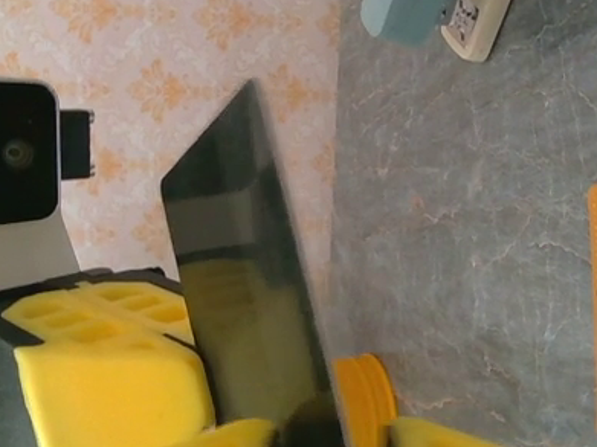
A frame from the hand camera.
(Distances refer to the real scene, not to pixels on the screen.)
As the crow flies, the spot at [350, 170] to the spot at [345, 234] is 0.06 m.
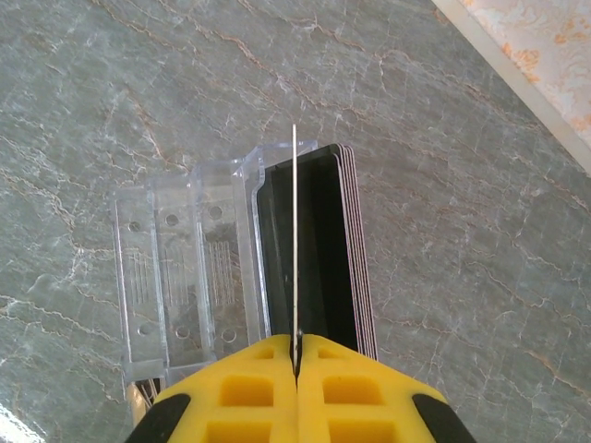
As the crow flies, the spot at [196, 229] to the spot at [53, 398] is 0.12 m.
